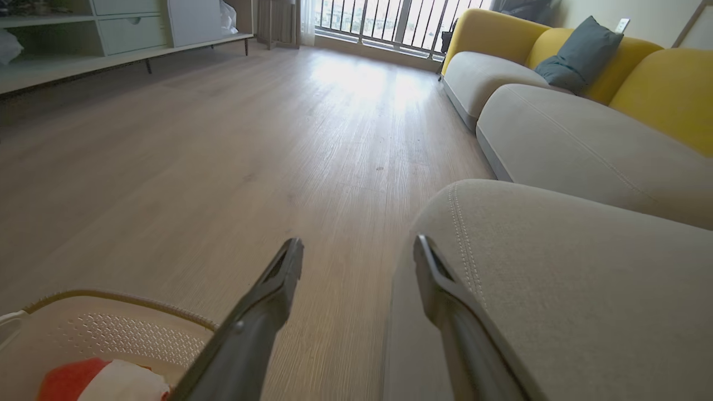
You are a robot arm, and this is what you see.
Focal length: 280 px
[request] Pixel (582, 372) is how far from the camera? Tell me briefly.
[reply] Roughly 18.6 centimetres from the viewpoint.
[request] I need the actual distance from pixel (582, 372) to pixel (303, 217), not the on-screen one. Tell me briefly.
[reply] About 68.8 centimetres apart.
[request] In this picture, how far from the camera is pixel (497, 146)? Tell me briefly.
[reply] It's 115.2 centimetres away.
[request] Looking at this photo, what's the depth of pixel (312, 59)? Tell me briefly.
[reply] 254.2 centimetres.
